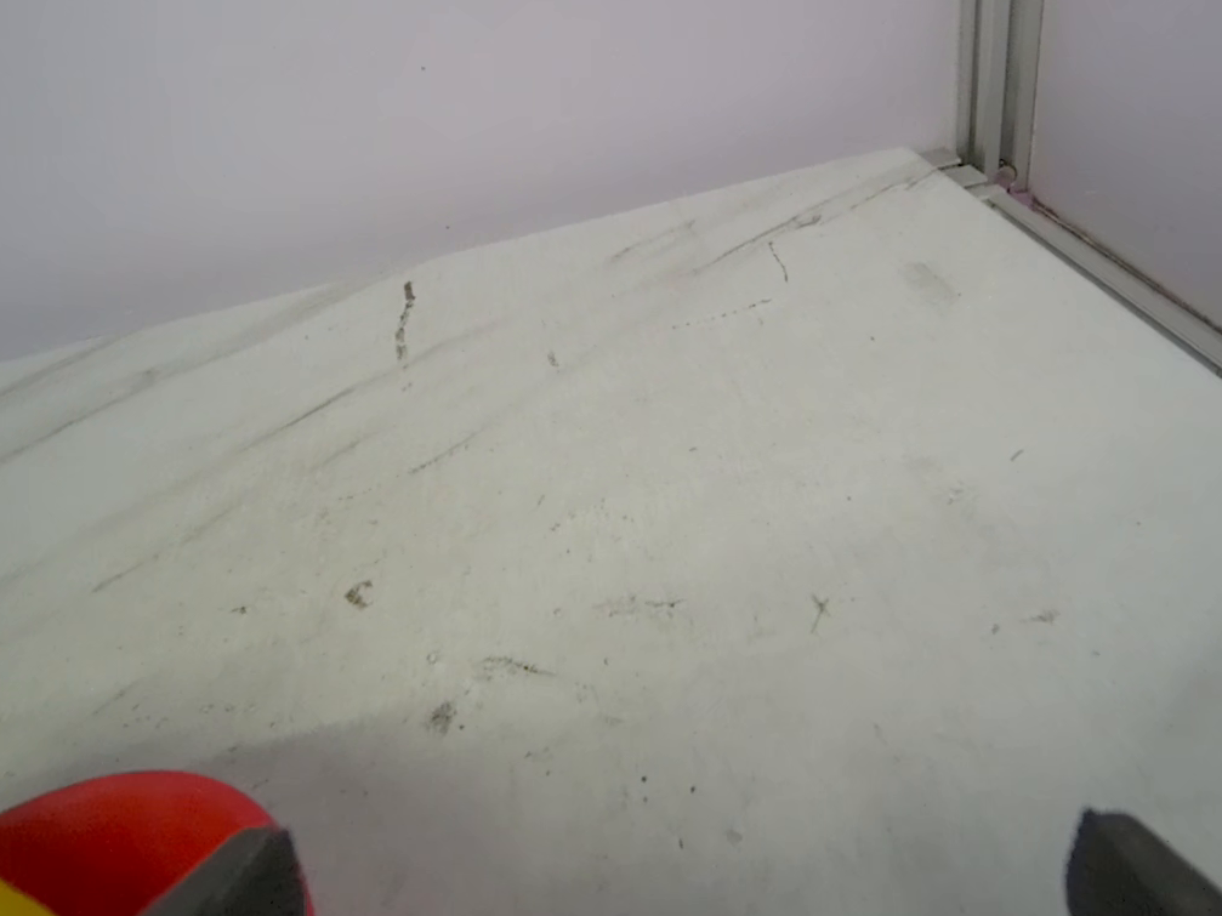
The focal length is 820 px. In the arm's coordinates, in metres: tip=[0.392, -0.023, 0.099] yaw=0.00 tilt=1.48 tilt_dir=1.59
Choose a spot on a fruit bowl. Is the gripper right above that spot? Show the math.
Fruit bowl: at (115, 825)
Going straight down, the gripper lands: below the image
Offset right in the image ≈ -0.103 m
Offset up in the image ≈ 0.033 m
Image right, in the arm's axes = (cos(yaw), sin(yaw)) = (cos(0.00), sin(0.00)) = (1.000, 0.000)
Image up, in the arm's axes = (-sin(yaw), cos(yaw)) = (0.000, 1.000)
Move = offset right × image right + offset up × image up = -0.103 × (1.000, 0.000) + 0.033 × (0.000, 1.000) = (-0.103, 0.033) m
Target = tip + move = (0.392, -0.023) + (-0.103, 0.033) = (0.289, 0.010) m
Length of the move = √((-0.103)² + 0.033²) = 0.108 m
Lined up (within 0.02 m)? 0.108 ≥ 0.02, so no
